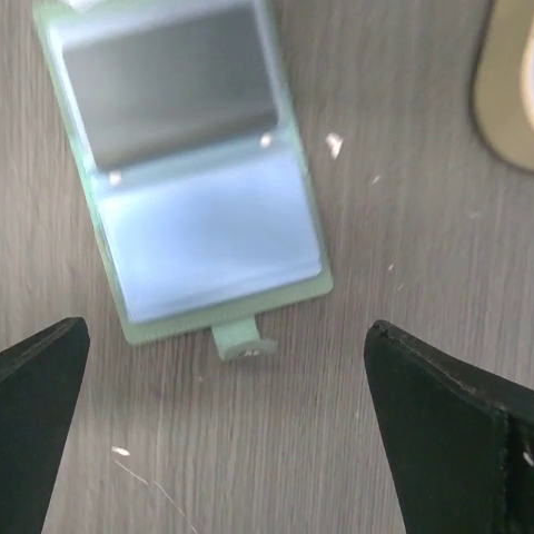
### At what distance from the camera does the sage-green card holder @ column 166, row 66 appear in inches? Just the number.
8.7

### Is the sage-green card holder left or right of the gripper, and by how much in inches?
left by 1.0

